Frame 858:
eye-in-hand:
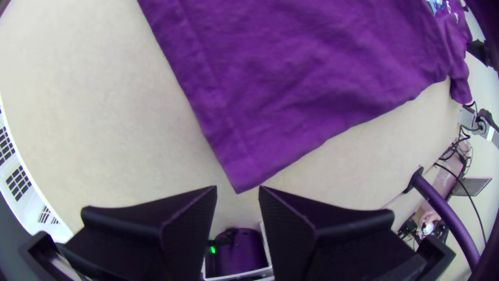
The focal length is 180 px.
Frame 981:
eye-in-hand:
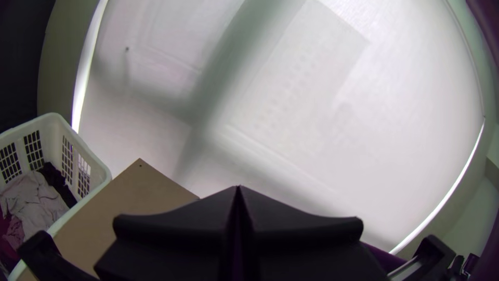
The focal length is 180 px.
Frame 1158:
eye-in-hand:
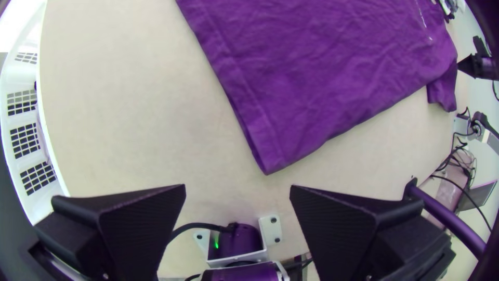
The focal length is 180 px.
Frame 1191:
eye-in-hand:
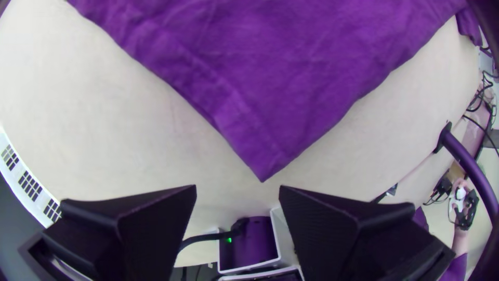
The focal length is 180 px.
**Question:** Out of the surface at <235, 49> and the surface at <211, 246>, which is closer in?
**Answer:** the surface at <235, 49>

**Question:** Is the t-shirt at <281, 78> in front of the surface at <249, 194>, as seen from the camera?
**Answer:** yep

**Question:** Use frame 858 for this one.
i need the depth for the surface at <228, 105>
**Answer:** ~11.5 centimetres

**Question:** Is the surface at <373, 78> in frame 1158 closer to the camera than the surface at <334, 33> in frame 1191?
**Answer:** nope

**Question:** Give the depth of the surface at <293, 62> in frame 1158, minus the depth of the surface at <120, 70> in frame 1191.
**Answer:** 7.6 centimetres

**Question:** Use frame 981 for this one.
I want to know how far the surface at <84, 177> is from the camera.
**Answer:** ~41.1 centimetres

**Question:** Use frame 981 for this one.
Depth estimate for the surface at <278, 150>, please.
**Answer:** ~48.8 centimetres

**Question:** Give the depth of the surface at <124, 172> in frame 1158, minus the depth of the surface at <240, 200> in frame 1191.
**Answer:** 2.6 centimetres

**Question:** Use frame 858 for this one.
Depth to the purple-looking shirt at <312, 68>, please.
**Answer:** ~10.8 centimetres

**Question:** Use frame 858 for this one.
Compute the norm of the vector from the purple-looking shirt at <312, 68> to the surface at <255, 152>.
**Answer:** ~7.3 centimetres

